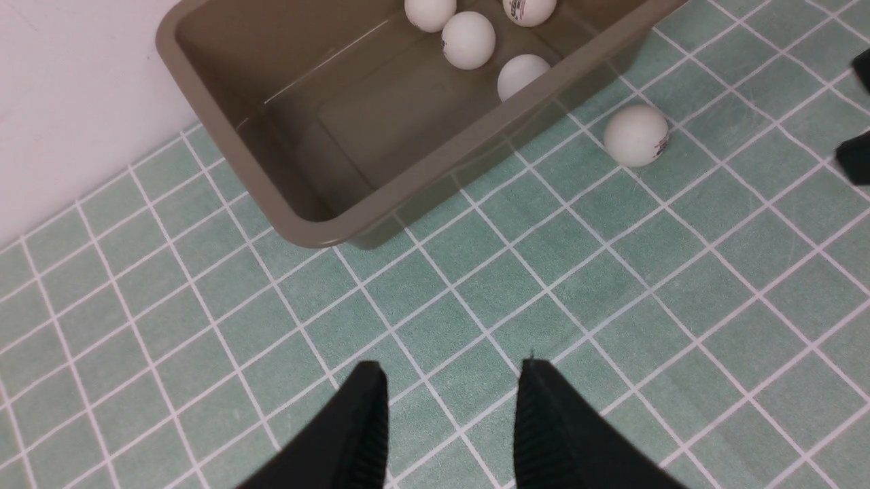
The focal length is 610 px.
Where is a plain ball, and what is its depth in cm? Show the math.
Pixel: (635, 133)
Endpoints: (603, 136), (667, 136)
Size in pixels = 667 − 603 = 64 px
Physical size ≈ 3.9 cm
Depth = focal length × physical size / size in pixels = 610 × 3.9 / 64 = 37.2 cm
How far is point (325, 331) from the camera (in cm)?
40.5
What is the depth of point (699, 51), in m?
0.45
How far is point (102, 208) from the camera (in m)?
0.48
